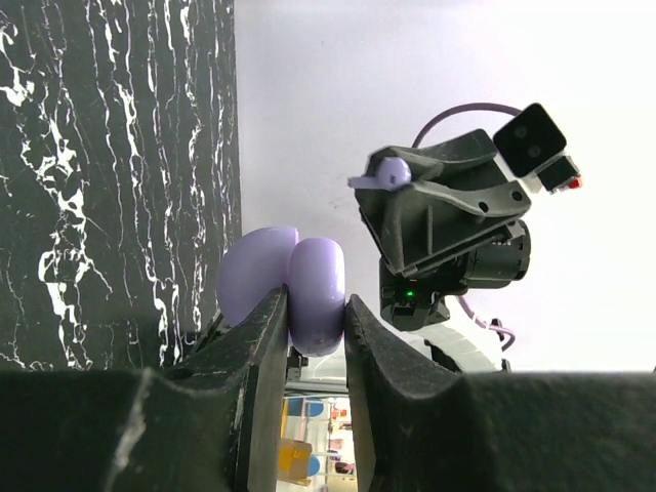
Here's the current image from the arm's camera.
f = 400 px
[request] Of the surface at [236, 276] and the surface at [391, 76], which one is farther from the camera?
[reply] The surface at [391, 76]
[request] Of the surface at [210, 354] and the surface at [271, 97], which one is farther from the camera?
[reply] The surface at [271, 97]
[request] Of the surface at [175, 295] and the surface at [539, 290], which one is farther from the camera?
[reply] The surface at [539, 290]
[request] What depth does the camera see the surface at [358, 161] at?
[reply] 0.793 m
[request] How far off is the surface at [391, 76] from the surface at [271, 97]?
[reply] 0.228 m
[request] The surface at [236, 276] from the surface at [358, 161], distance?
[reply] 0.673 m
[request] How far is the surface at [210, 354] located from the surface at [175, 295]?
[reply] 0.432 m
